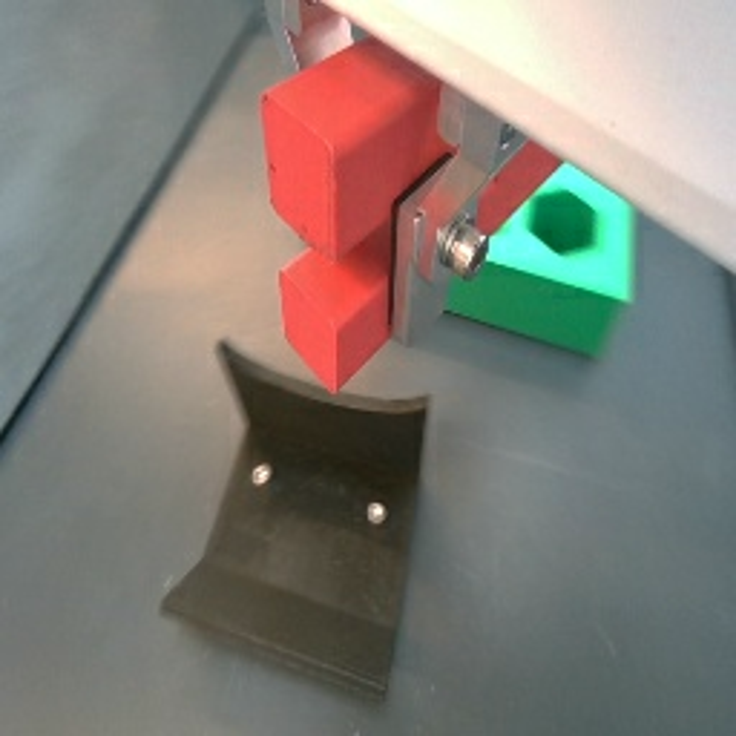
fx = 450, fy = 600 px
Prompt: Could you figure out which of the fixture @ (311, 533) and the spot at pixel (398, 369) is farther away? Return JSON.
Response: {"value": "spot at pixel (398, 369)"}

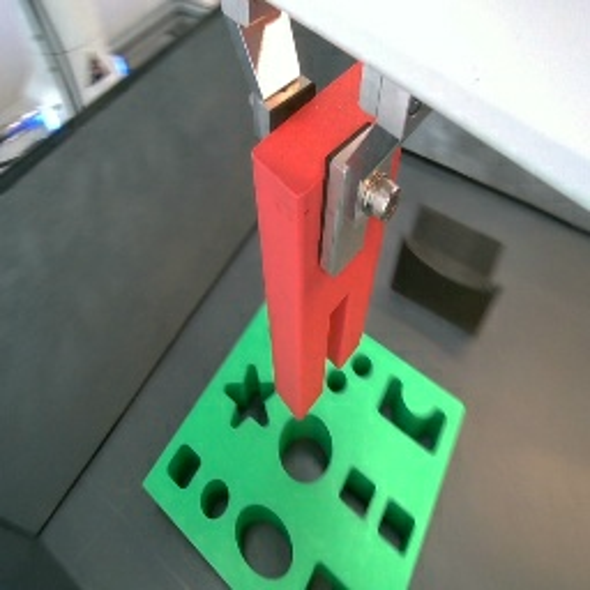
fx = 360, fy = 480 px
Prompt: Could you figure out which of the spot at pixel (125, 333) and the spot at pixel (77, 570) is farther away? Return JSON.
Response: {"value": "spot at pixel (125, 333)"}

